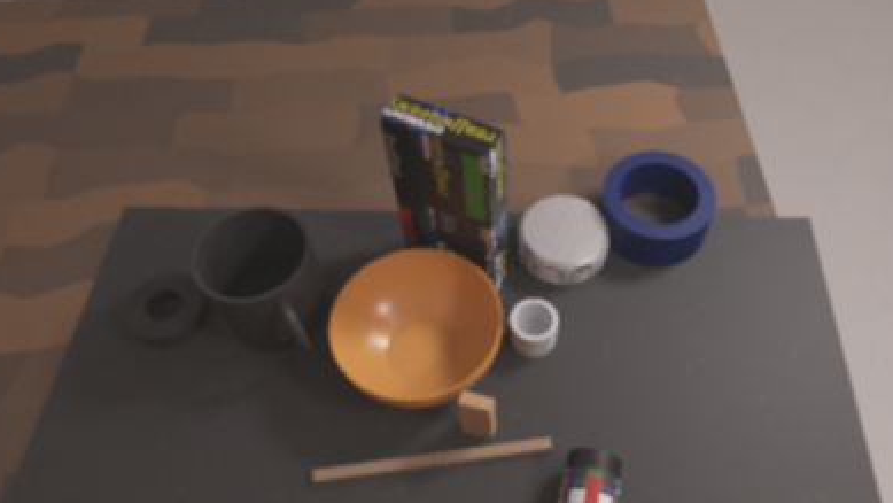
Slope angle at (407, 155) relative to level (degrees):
90 deg
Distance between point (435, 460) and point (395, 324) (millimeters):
132mm
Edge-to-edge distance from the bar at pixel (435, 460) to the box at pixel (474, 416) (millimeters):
7mm
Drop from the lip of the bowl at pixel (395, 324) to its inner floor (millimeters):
53mm
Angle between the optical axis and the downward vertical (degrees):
35 deg
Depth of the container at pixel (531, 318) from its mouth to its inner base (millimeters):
26mm
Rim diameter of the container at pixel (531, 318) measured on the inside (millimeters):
34mm
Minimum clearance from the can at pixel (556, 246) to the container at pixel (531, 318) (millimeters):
37mm
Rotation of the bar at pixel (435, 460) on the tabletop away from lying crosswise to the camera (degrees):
5 deg
